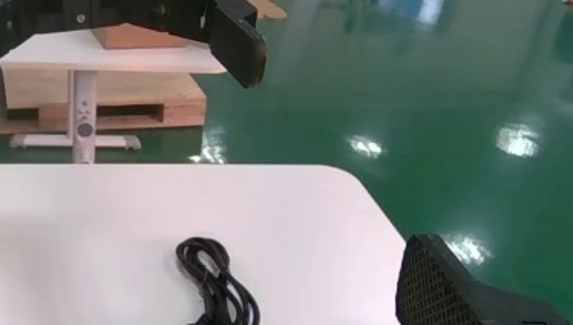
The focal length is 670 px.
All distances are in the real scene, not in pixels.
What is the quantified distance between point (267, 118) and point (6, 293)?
2.357 meters

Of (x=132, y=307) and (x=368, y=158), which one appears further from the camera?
(x=368, y=158)

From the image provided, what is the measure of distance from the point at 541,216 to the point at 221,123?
1.263 m

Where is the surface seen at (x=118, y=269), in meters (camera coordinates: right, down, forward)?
(-0.184, 0.117, 0.715)

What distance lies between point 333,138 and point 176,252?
7.161ft

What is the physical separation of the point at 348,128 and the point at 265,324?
2360 millimetres

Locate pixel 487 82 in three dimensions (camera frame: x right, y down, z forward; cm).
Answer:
(95.1, -38.2, 353.9)

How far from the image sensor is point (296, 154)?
2736 millimetres

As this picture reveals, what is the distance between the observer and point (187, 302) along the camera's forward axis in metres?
0.681

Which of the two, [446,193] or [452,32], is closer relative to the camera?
[446,193]

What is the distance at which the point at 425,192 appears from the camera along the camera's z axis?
8.527ft

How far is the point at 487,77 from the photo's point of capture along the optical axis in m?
3.590

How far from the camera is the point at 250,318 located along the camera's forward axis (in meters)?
0.659

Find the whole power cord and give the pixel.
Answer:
(213, 322)

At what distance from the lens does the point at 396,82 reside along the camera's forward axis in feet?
11.321

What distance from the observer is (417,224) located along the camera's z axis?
7.928 ft

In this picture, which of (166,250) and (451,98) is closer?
(166,250)

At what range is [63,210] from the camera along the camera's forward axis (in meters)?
0.798
